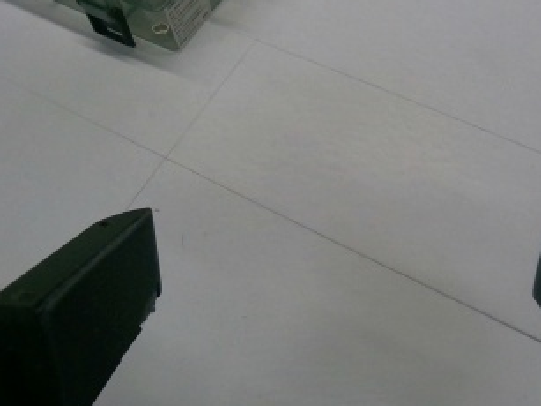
For pixel (231, 85) versus pixel (321, 240), closer to the camera is pixel (321, 240).
distance from pixel (231, 85) to pixel (321, 240) is roughly 4.1 inches
Measured point to point, pixel (249, 46) and pixel (348, 285) are 6.0 inches apart.
The distance between the lens and pixel (353, 322) is 6.5 inches.
Pixel (249, 46) is at a depth of 9.1 inches.
The camera sees pixel (348, 285) at a depth of 6.7 inches.
The range from the camera to pixel (282, 297) is 6.8 inches.
Pixel (494, 249) lies at roughly 6.7 inches from the camera.
